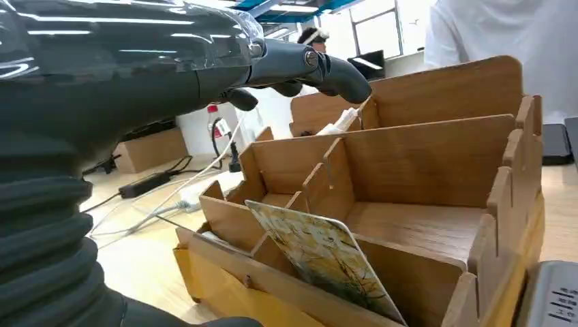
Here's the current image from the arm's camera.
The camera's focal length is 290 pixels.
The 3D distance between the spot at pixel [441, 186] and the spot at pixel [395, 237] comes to 3.8 centimeters.
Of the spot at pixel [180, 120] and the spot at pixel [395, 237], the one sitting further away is the spot at pixel [180, 120].
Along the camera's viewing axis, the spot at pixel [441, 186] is 16.0 centimeters out.
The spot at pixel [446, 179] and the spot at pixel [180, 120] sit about 109.8 centimeters from each other.
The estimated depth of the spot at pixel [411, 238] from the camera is 15.2 centimeters.
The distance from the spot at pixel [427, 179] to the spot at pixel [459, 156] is 2.2 centimeters.
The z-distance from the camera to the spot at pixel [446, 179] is 15.7 centimeters.
